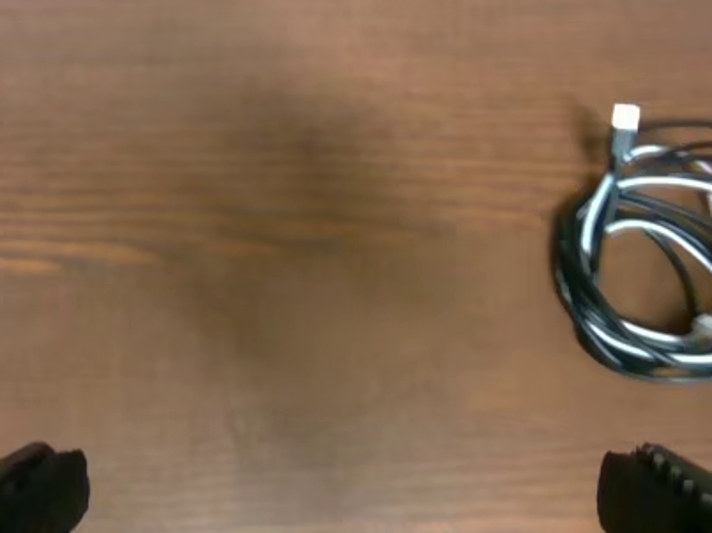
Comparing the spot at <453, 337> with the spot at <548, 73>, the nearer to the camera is the spot at <453, 337>.
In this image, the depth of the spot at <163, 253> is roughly thirty-five centimetres.
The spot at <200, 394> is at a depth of thirty-three centimetres.
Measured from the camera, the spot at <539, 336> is thirty-six centimetres away.
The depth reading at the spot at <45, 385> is thirty-two centimetres.
